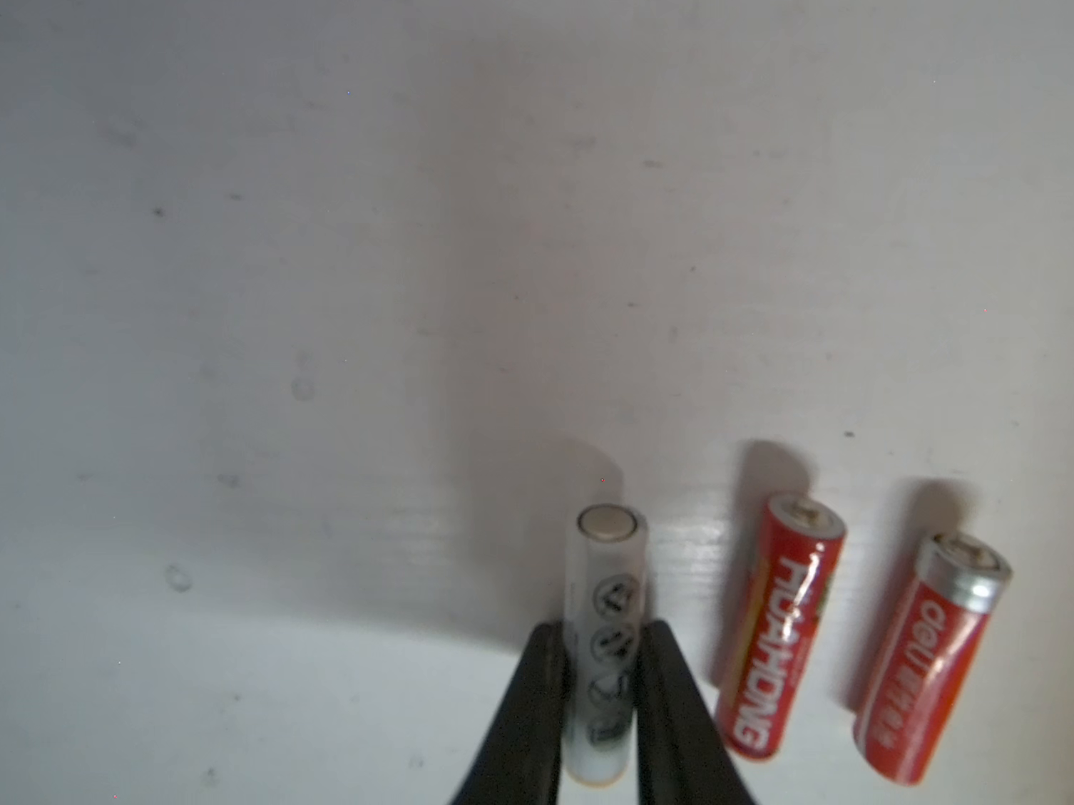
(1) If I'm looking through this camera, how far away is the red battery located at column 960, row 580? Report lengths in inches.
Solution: Its depth is about 3.2 inches.
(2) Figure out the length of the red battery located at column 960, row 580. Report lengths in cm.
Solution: I'd put the red battery located at column 960, row 580 at 4.8 centimetres.
